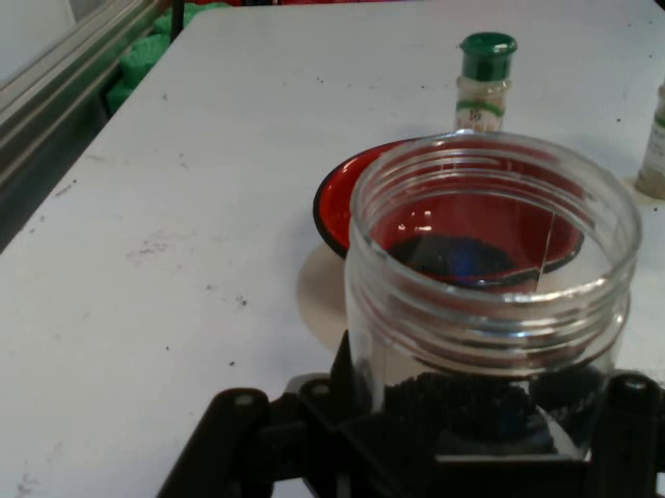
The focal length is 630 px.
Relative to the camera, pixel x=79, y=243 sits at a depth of 45.8 cm.
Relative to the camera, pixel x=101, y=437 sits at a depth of 32.0 cm.
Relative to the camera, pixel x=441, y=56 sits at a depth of 69.8 cm.
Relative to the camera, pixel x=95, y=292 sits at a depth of 41.2 cm.
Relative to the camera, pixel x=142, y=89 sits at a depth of 67.8 cm.
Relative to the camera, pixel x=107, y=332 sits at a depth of 38.1 cm.
